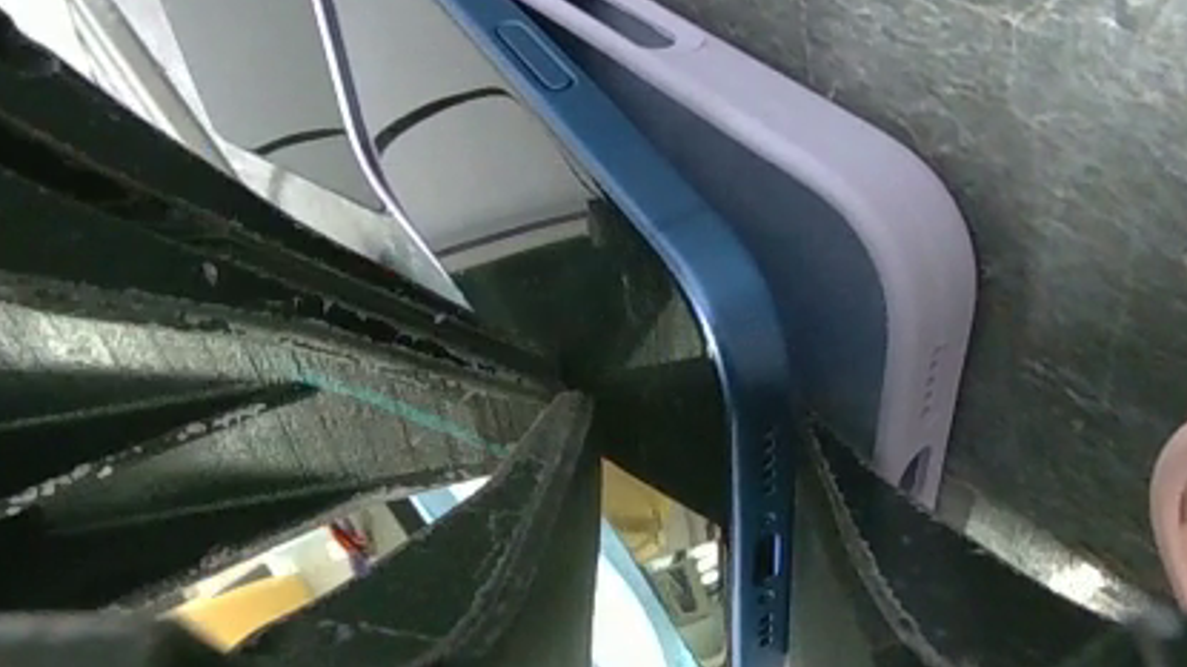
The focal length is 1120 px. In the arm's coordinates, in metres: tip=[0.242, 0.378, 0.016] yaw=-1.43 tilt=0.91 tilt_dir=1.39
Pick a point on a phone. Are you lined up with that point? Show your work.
Phone: at (564, 233)
Where the gripper would land, going straight down: (695, 414)
Error right in the picture: about -0.013 m
Error up in the picture: about 0.027 m
Picture right, in the arm's axes = (cos(yaw), sin(yaw)) = (cos(-1.43), sin(-1.43)) = (0.140, -0.990)
Picture up, in the arm's axes = (-sin(yaw), cos(yaw)) = (0.990, 0.140)
Move = error right * picture right + error up * picture up = -0.013 * (0.140, -0.990) + 0.027 * (0.990, 0.140) = (0.025, 0.017) m
New position = tip + move = (0.242, 0.378) + (0.025, 0.017) = (0.267, 0.395) m
Length of the move = sqrt(0.025^2 + 0.017^2) = 0.030 m
Lined up (within 0.02 m)? 0.030 >= 0.02, so no
